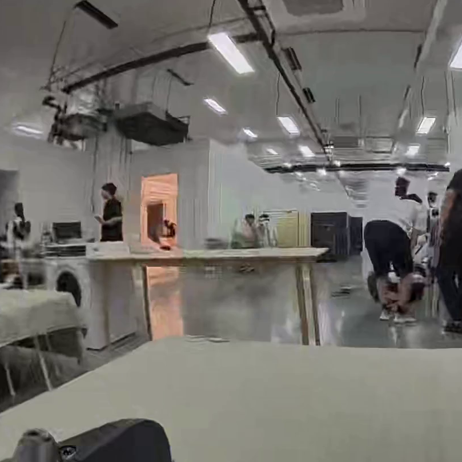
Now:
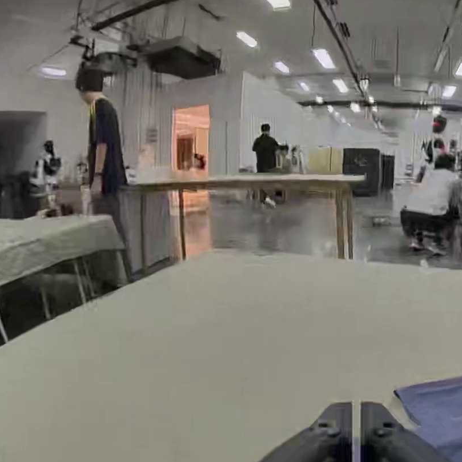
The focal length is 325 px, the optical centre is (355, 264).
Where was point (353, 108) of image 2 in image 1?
[320, 172]
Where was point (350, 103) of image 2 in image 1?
[316, 167]
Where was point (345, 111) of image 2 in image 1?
[312, 175]
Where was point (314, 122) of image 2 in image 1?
[282, 187]
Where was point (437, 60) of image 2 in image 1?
[399, 119]
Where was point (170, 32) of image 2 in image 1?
[139, 97]
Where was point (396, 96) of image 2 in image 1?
[361, 158]
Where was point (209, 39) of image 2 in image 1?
[177, 104]
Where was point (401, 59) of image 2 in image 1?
[364, 120]
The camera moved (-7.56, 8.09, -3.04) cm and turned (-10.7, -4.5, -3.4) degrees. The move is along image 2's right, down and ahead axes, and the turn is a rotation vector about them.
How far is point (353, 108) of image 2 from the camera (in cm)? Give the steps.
Same point in image 1: (320, 172)
Lens distortion: too large to triangulate
Depth ≈ 738.7 cm
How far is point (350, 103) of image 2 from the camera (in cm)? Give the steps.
Same point in image 1: (316, 167)
Lens distortion: too large to triangulate
Depth ≈ 734.5 cm
